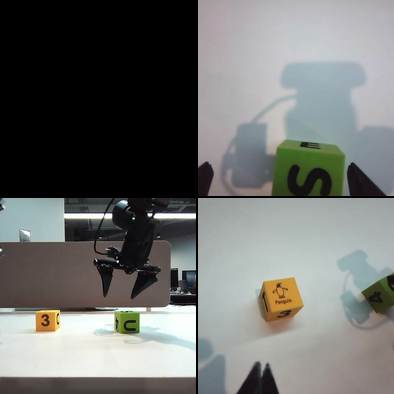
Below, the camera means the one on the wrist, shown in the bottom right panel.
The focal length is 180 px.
the depth at the green block at (386, 292)? I need it in m. A rough figure will do.
It's 0.33 meters away.
L/R offset to the green block at (386, 292) from the tips? I need it in m. A rough figure will do.
From here, 0.19 meters to the right.
